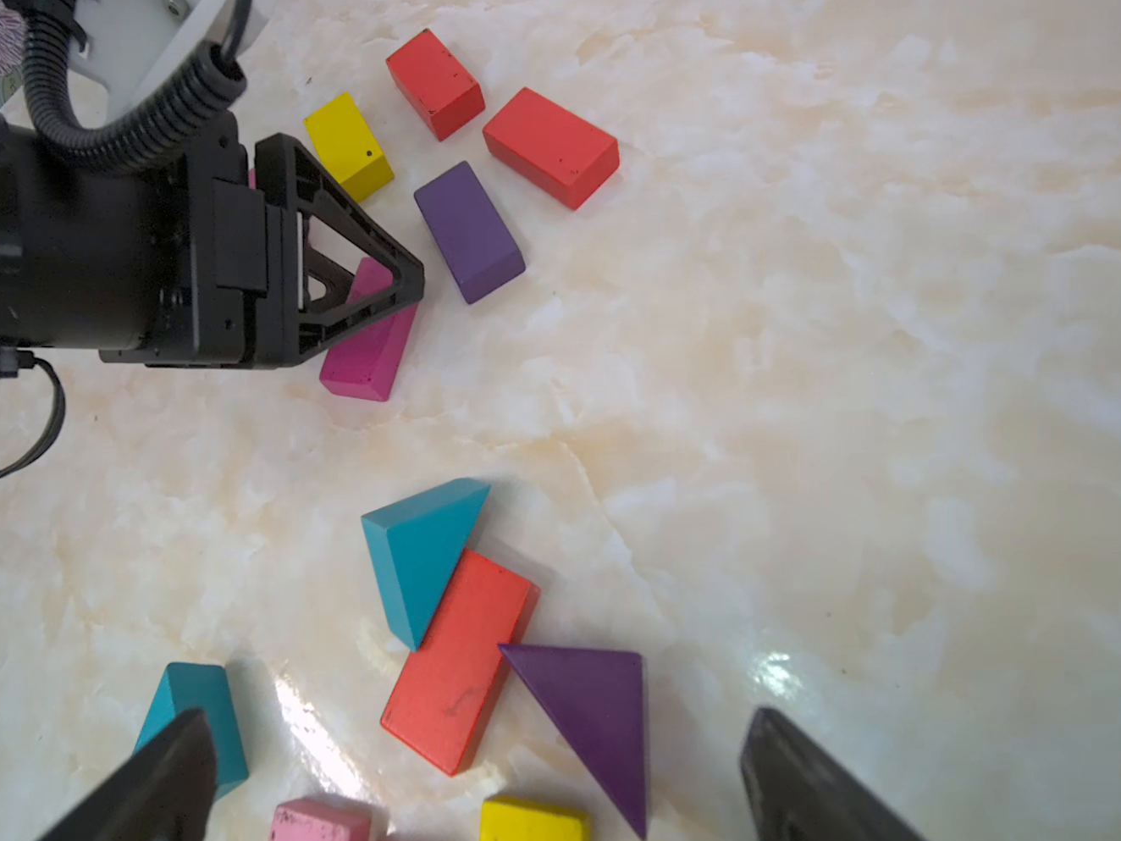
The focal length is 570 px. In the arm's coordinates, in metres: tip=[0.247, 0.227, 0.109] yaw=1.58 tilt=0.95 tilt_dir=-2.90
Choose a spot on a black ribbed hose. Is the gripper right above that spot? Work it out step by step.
Black ribbed hose: at (142, 141)
Where the gripper would land: (555, 739)
Offset right in the picture: about -0.068 m
Offset up in the picture: about 0.113 m
Picture right, in the arm's axes = (cos(yaw), sin(yaw)) = (cos(1.58), sin(1.58)) = (-0.009, 1.000)
Picture up, in the arm's axes = (-sin(yaw), cos(yaw)) = (-1.000, -0.009)
Move = offset right * picture right + offset up * picture up = -0.068 * (-0.009, 1.000) + 0.113 * (-1.000, -0.009) = (-0.112, -0.069) m
Goal = tip + move = (0.247, 0.227) + (-0.112, -0.069) = (0.135, 0.158) m
Length of the move = sqrt((-0.112)^2 + (-0.069)^2) = 0.132 m
Lined up (within 0.02 m)? 0.132 >= 0.02, so no
